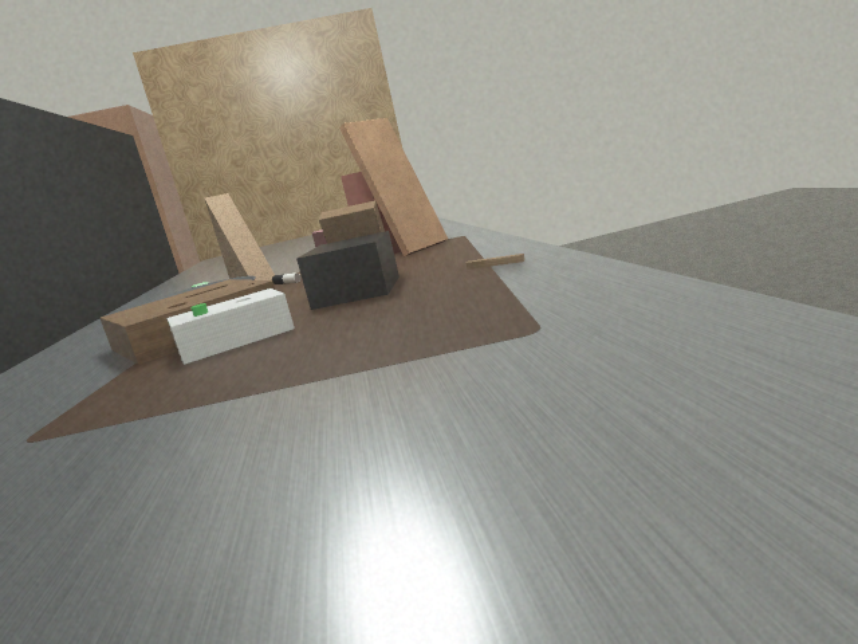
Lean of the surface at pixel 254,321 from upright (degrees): 0
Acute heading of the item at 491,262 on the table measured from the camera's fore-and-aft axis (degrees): 64
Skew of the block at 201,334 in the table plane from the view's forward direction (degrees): 65
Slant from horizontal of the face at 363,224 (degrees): 73
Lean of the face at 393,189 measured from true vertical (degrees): 20
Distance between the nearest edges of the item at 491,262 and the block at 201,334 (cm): 21.1
